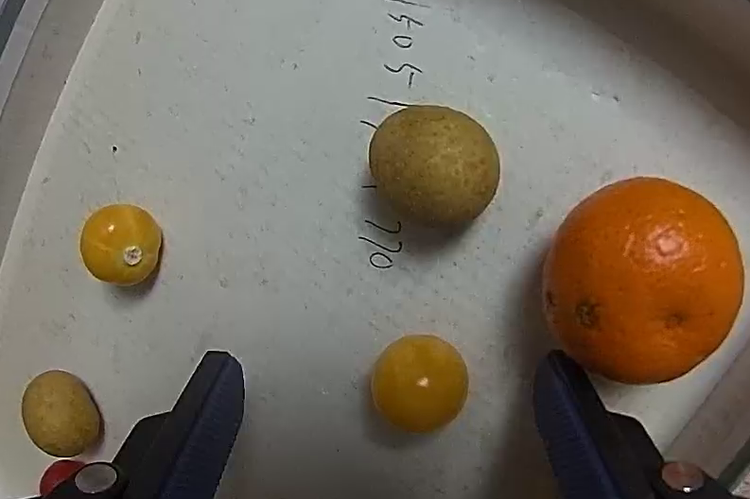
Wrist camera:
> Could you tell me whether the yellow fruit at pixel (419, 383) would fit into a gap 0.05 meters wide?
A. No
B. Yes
B
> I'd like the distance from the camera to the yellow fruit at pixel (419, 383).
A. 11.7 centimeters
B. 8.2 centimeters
A
